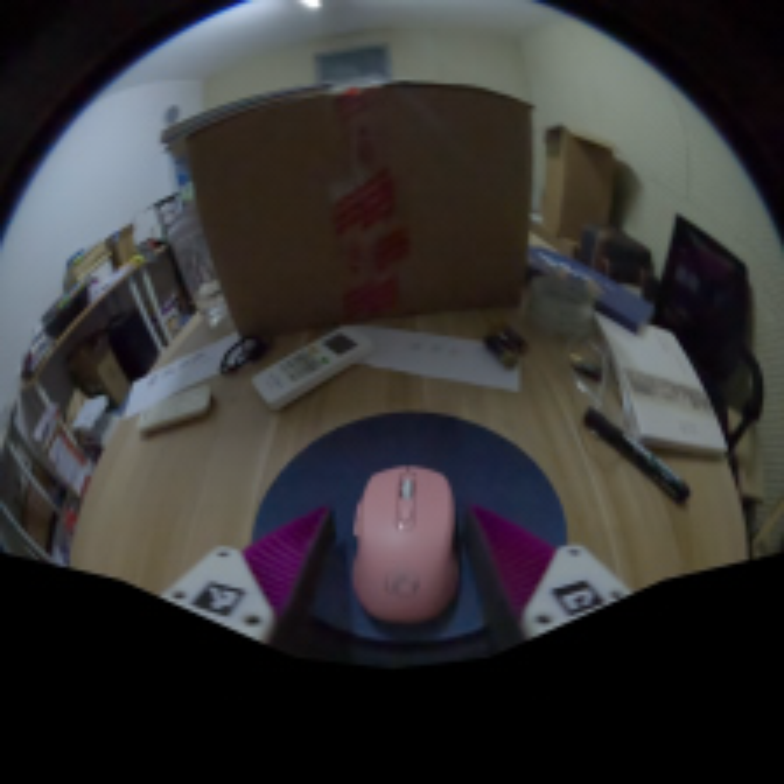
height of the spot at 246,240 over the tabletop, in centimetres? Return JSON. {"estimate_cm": 14.6}
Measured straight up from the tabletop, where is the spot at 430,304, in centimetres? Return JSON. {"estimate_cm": 1.7}
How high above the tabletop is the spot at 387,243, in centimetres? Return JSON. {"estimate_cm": 10.8}
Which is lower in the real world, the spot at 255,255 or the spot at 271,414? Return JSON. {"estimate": "spot at 271,414"}
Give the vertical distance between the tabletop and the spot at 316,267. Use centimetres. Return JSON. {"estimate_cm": 9.0}
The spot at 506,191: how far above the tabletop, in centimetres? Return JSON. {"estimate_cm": 17.1}
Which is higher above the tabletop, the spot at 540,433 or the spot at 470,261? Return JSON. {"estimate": "spot at 470,261"}
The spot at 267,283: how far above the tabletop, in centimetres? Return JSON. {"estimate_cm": 8.3}
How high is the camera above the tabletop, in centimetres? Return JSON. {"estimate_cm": 20.9}
